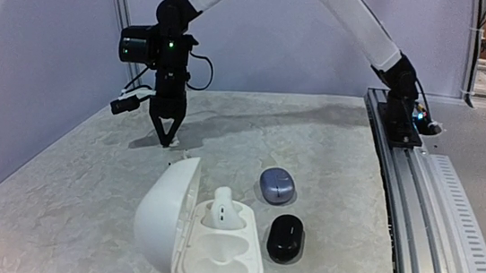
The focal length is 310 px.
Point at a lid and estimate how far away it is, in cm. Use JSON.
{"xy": [166, 210], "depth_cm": 8.3}
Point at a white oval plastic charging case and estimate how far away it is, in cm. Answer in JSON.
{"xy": [215, 264], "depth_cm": 7.8}
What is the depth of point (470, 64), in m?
0.600
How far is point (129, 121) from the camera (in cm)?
72.9
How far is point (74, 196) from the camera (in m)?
0.475
